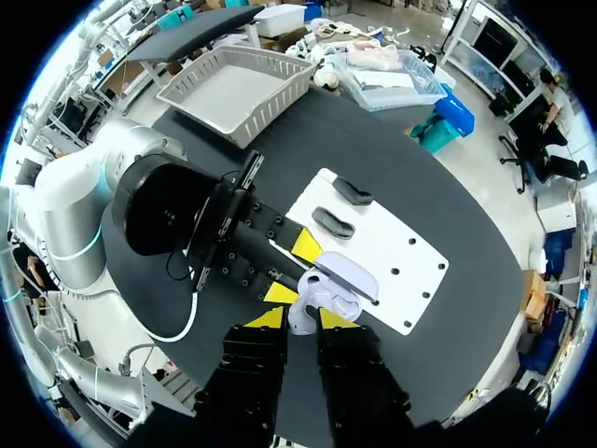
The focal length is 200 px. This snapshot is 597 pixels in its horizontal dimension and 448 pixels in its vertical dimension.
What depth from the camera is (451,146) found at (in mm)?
1137

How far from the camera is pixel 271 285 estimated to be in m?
0.142

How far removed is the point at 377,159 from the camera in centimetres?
33.5

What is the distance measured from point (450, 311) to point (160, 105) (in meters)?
2.567

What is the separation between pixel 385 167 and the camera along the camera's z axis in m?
0.332

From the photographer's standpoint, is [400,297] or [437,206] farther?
[437,206]

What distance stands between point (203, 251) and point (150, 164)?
81mm

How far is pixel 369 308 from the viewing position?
29.2 centimetres

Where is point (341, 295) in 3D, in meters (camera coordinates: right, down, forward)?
(0.027, 0.042, 0.128)

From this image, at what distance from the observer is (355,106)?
35.6 cm

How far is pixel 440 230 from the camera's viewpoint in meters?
0.310

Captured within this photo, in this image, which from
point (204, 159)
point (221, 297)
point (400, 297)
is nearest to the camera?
point (400, 297)

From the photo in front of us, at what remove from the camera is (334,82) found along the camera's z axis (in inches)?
23.25

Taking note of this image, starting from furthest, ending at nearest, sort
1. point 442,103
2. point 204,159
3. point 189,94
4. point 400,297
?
point 442,103 > point 189,94 > point 204,159 > point 400,297

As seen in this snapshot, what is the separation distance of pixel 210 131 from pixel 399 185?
41.4cm

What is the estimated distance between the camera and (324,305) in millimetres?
128

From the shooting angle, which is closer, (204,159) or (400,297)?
(400,297)

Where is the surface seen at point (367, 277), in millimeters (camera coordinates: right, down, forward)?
(40, 27, 114)

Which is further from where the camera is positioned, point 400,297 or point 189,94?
point 189,94

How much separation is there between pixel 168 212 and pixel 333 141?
0.322 m

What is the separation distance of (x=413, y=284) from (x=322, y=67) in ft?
2.771

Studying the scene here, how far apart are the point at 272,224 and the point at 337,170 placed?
0.235 m

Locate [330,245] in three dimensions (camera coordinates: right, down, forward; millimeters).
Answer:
(45, 18, 309)
